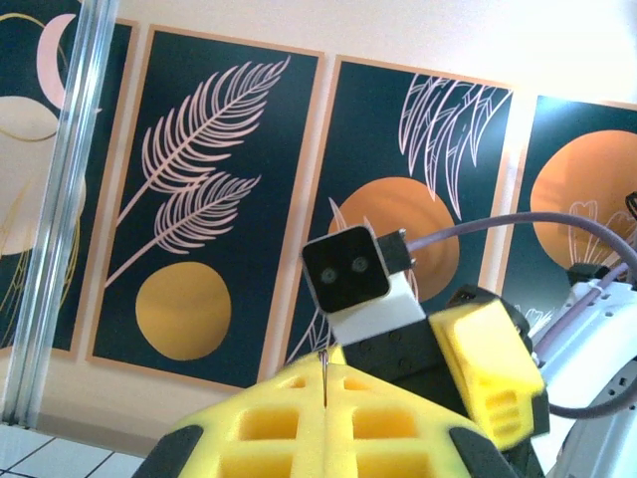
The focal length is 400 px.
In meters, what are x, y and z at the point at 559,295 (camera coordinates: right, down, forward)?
(0.427, 0.095, 0.684)

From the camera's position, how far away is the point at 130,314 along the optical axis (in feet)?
2.353

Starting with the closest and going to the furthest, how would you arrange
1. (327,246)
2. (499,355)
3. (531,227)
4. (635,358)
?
(499,355) → (327,246) → (635,358) → (531,227)

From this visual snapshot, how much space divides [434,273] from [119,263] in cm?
57.0

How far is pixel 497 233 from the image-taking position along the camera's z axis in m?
0.689

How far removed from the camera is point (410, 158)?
69.7 centimetres

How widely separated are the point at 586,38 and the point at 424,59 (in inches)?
11.30

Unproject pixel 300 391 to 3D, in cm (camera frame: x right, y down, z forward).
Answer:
(-0.3, 2.9, 7.7)

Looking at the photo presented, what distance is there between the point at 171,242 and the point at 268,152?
0.239 metres

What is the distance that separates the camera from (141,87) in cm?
71.9

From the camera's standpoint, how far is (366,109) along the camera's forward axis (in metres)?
0.701

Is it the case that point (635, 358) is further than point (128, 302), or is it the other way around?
point (128, 302)

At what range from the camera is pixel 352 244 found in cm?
21.5

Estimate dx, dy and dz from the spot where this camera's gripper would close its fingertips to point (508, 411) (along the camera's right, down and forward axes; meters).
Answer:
(0.067, 0.026, 0.045)

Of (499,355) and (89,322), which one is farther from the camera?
(89,322)

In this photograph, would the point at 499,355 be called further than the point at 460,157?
No

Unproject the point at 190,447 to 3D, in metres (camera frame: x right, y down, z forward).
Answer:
(-0.019, 0.031, 0.059)

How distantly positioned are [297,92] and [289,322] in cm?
41.3

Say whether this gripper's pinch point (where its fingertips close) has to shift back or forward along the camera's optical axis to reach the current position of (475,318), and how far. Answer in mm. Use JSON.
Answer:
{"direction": "forward", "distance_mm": 46}

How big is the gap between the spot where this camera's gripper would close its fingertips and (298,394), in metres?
0.020

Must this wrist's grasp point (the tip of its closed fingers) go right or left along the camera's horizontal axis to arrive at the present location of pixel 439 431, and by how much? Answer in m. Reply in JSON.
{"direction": "right", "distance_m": 0.018}

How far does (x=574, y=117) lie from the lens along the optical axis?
0.686 m

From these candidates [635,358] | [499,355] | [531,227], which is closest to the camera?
[499,355]

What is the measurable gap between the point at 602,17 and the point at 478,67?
0.234 meters

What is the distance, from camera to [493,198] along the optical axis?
2.266ft

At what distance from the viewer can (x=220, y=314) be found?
710 mm

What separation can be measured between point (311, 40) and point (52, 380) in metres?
0.784
